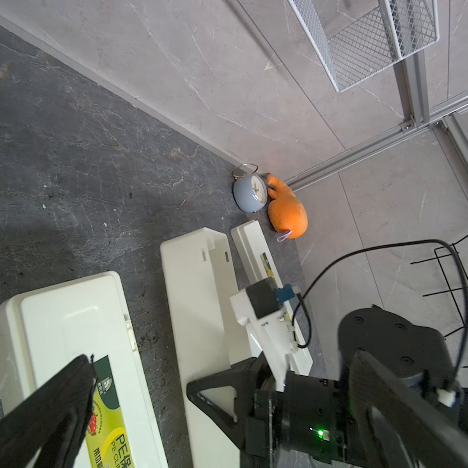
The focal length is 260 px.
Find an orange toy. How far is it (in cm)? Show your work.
Position in the image: (289, 220)
Edge pixels: (268, 210), (298, 200)
Apparent span = sqrt((298 - 268)^2 + (210 - 200)^2) = 32 px
Real span: about 8.6 cm
Distance from the camera = focal length * real span / apparent span = 260 * 8.6 / 32 = 69.9 cm
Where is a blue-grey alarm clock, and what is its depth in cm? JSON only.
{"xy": [250, 187], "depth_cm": 61.2}
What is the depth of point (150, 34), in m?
0.401
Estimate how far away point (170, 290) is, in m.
0.310
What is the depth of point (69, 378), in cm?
8.2
